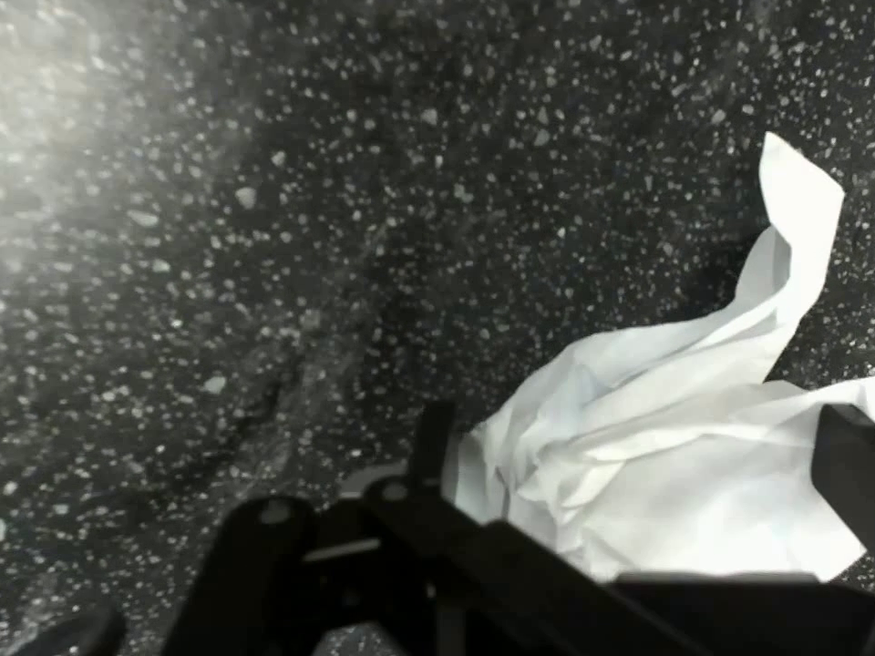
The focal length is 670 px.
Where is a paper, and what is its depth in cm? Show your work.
Position in the image: (641, 454)
Edge pixels: (631, 328), (859, 555)
Size in pixels = √((859 − 631)² + (555 − 328)²) = 322 px
Actual size ≈ 8.0 cm
Depth = focal length × actual size / size in pixels = 670 × 8.0 / 322 = 16.6 cm
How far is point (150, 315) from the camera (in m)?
0.149
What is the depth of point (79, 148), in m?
0.132
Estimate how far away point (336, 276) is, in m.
0.156
